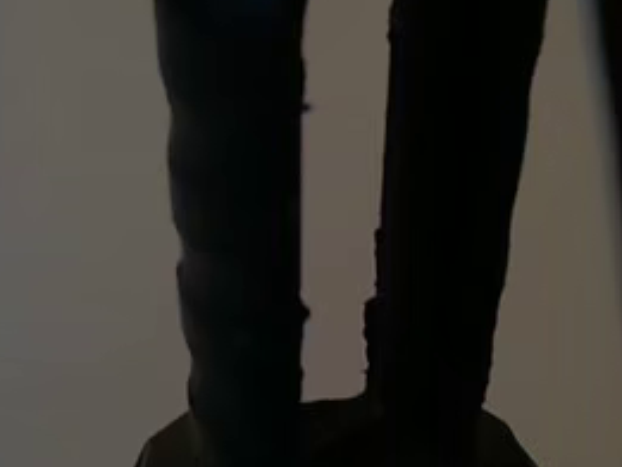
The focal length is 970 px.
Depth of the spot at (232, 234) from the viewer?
The spot at (232, 234) sits about 6.0 cm away.

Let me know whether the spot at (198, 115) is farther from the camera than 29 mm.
Yes.

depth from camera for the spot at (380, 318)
7.4 cm, roughly.

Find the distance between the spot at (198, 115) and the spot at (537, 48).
About 2.4 cm.

